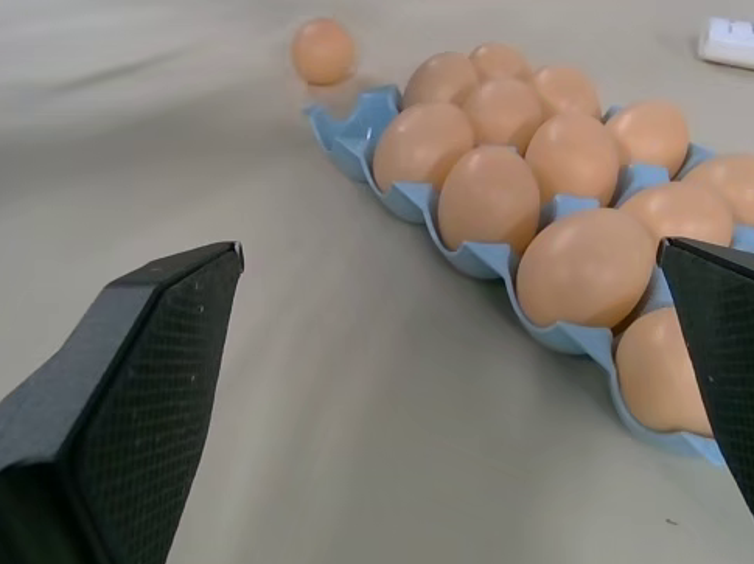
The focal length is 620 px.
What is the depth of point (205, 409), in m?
0.086
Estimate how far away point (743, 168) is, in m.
0.265
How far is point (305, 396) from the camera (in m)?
0.209
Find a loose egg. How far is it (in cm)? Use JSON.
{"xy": [324, 50], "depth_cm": 39.0}
